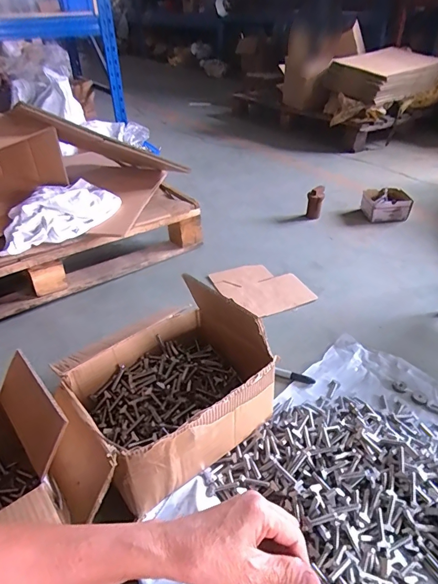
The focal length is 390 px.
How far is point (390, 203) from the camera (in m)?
1.574
